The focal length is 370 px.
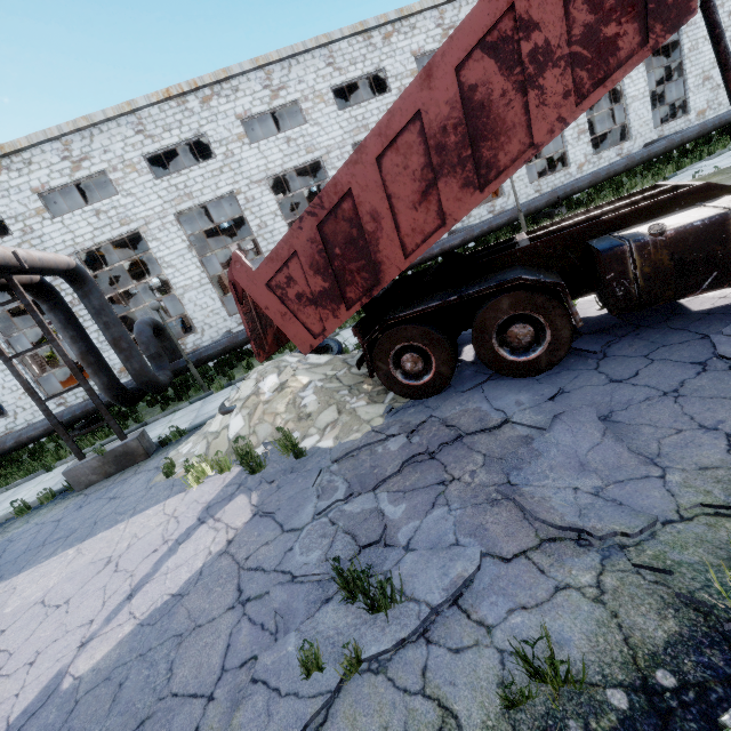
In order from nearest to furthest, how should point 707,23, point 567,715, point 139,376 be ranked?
point 567,715 < point 707,23 < point 139,376

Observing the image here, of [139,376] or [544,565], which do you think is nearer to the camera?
[544,565]

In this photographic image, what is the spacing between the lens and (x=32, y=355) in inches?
1256

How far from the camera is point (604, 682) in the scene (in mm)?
1997

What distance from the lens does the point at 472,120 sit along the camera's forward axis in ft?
12.9

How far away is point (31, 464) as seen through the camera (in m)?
12.6

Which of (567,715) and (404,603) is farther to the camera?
(404,603)

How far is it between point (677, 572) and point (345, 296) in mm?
4383

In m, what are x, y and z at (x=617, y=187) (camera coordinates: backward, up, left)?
(-17.28, 8.40, -11.91)

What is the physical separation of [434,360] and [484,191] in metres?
2.32

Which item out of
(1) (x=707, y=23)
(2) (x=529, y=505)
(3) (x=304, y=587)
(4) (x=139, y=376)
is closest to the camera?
(2) (x=529, y=505)

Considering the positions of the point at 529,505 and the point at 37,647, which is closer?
the point at 529,505

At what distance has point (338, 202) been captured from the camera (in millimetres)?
4738

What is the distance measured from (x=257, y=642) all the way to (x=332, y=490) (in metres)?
1.74

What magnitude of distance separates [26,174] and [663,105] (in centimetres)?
3334

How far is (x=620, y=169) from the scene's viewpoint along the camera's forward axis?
16.9m

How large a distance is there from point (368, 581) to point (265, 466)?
11.5 feet

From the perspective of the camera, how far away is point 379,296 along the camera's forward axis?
601 cm

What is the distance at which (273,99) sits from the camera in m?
16.6

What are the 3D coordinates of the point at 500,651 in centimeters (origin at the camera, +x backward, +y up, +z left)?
(-232, -181, -86)

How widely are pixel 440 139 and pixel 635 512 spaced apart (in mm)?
4043

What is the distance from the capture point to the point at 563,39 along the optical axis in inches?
135

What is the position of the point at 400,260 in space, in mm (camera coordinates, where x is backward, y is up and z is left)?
(-4781, 1367, -456)
